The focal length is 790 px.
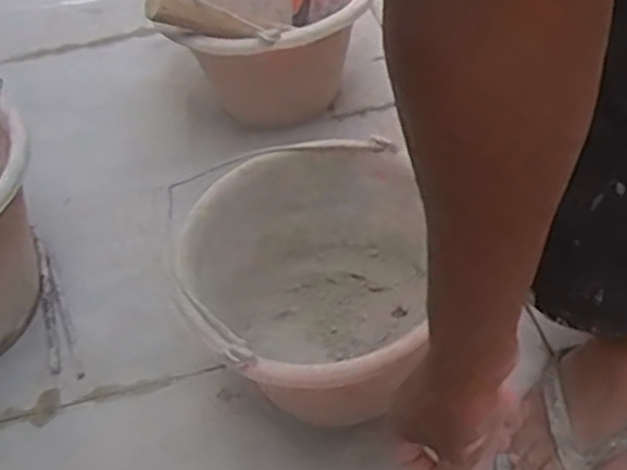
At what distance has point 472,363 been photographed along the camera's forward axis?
0.423m

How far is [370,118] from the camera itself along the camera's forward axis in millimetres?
952

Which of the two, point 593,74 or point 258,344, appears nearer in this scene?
point 593,74

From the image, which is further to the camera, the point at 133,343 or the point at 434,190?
the point at 133,343

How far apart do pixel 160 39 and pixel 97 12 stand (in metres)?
0.121

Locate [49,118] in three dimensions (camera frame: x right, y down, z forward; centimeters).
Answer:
(-33.8, -15.0, 101.3)

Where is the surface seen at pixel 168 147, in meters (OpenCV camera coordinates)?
(-0.177, -0.108, 0.969)

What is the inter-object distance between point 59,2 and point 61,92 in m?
0.217

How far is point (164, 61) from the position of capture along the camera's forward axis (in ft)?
3.549

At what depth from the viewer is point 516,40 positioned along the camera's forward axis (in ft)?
1.057

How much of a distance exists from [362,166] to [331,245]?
0.280 feet

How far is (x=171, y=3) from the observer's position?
803 mm

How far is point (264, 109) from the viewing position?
983mm

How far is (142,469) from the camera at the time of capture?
0.695m

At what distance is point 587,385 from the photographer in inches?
25.58

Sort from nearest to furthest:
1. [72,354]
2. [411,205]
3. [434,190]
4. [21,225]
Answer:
1. [434,190]
2. [411,205]
3. [72,354]
4. [21,225]

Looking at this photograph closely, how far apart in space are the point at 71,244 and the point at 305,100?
332 millimetres

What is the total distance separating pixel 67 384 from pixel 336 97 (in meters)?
0.469

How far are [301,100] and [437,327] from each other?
2.010 ft

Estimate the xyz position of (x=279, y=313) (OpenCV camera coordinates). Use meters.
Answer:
(-0.032, 0.074, 0.760)

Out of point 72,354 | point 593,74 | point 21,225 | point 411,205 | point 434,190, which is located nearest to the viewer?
point 593,74

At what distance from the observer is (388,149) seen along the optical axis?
0.690 metres

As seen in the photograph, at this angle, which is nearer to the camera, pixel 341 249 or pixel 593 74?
pixel 593 74
